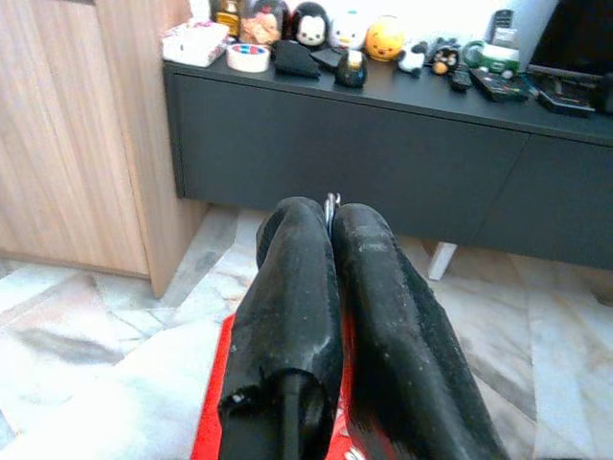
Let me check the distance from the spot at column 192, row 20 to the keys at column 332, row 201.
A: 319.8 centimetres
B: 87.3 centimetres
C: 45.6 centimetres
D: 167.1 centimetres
B
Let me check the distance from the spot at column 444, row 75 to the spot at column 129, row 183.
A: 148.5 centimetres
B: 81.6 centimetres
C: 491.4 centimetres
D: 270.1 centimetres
B
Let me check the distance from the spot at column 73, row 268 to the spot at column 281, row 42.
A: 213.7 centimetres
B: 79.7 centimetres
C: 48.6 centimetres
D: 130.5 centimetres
B
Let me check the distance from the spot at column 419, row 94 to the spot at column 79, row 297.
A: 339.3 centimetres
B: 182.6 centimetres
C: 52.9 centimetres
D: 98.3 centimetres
D
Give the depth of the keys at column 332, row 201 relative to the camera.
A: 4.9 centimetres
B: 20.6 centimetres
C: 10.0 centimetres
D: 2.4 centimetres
C
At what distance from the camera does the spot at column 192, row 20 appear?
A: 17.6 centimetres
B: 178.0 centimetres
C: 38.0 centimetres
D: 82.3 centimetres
D
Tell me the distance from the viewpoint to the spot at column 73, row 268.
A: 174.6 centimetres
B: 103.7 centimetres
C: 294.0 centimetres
B
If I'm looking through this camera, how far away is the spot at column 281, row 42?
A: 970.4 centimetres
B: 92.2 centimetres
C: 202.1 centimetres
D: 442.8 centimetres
B
